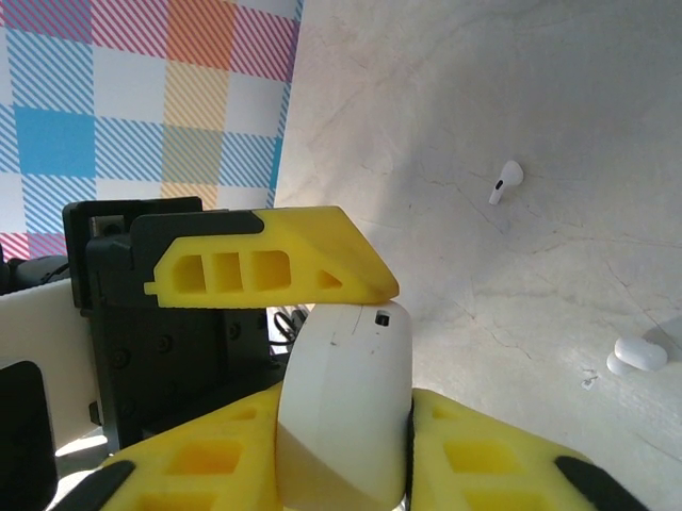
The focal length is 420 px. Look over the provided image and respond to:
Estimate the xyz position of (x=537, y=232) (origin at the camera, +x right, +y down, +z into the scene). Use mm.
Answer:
(127, -15, 262)

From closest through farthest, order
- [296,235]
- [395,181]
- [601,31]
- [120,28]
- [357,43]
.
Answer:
1. [296,235]
2. [601,31]
3. [395,181]
4. [357,43]
5. [120,28]

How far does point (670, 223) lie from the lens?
7.85 inches

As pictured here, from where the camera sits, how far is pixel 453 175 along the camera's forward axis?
0.324 meters

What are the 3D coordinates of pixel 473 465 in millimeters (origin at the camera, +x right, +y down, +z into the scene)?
(24, 36, 71)

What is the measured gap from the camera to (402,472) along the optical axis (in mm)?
77

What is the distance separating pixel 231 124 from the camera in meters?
0.644

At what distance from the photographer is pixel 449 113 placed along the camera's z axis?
1.071 ft

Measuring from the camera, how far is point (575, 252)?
241 millimetres

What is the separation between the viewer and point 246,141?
2.187ft

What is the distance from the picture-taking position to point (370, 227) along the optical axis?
0.427 meters

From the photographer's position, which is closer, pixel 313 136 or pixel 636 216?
pixel 636 216

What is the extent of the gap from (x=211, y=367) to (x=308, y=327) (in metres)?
0.081

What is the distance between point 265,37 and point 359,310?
62.2 centimetres

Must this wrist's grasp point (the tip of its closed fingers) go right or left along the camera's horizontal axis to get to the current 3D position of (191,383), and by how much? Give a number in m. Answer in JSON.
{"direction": "left", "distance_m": 0.054}

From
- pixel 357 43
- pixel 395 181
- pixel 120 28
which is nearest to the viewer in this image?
pixel 395 181

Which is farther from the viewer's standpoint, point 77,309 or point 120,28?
point 120,28

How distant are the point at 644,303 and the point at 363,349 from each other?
197mm

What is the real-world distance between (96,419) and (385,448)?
0.365 feet

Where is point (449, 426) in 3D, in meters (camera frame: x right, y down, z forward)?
(0.020, 0.030, 0.073)

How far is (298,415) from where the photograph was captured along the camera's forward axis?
76 millimetres

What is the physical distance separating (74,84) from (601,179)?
1.970 feet

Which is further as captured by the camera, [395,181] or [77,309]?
[395,181]

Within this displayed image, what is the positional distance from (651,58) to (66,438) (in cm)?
29.6

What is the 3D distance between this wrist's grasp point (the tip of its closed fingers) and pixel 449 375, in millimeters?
262

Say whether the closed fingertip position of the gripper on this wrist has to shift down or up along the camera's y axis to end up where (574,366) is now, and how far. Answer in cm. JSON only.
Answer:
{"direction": "down", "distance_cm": 2.9}

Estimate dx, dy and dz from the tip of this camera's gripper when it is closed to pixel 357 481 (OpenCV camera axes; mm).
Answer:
(2, 5, -19)
